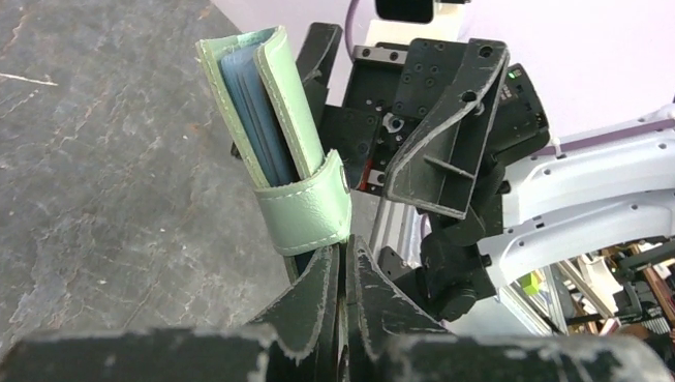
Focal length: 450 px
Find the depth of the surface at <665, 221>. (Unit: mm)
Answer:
It's roughly 404 mm from the lens.
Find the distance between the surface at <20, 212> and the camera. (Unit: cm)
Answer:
That's 31.4 cm.
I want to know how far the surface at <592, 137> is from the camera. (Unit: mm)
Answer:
Looks like 380 mm.
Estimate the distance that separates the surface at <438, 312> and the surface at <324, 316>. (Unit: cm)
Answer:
Approximately 42.1 cm.
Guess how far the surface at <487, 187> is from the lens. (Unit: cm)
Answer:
Around 36.2 cm.
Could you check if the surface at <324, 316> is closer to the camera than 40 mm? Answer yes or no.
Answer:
No
